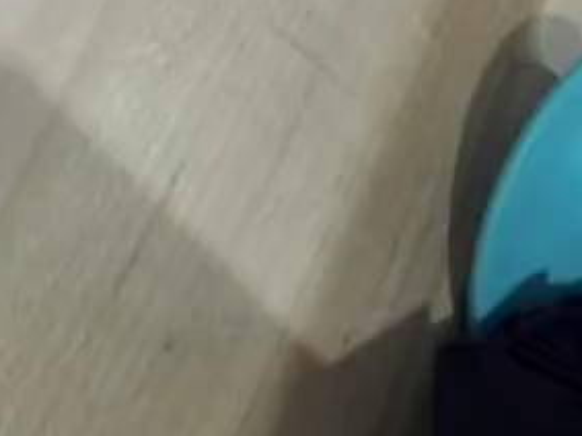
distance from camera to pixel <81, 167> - 0.102 m
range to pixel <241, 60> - 0.121 m
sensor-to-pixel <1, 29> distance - 0.094 m
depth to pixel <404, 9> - 0.151 m
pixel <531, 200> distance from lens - 0.177 m
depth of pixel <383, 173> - 0.149 m
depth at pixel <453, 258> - 0.164 m
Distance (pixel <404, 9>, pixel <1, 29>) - 0.082 m
